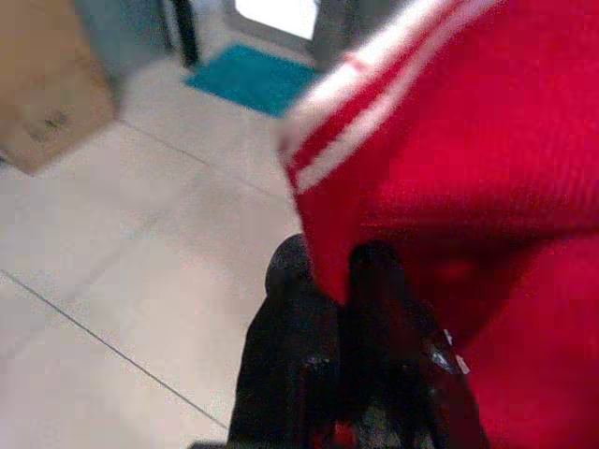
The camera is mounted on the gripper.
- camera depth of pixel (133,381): 0.814 meters
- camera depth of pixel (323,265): 0.066 meters
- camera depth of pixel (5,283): 0.906 meters
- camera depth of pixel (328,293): 0.068 meters
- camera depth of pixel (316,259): 0.066 meters
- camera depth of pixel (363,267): 0.068 meters
